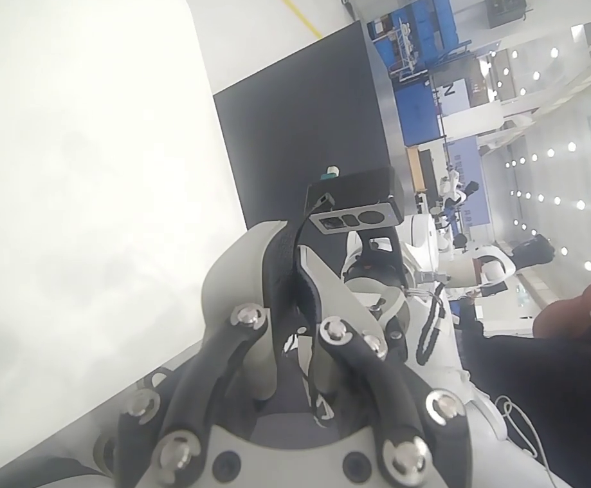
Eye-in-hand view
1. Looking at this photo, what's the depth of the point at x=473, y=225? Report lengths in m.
Somewhere near 5.743 m.
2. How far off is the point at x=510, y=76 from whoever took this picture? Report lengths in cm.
Roughly 538.4 cm.
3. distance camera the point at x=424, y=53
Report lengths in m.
It's about 5.312 m away.
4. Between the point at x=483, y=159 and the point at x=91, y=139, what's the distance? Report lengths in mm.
Just about 7202 mm.
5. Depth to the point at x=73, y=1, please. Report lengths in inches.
The depth is 14.2 in.
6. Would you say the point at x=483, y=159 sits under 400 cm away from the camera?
no
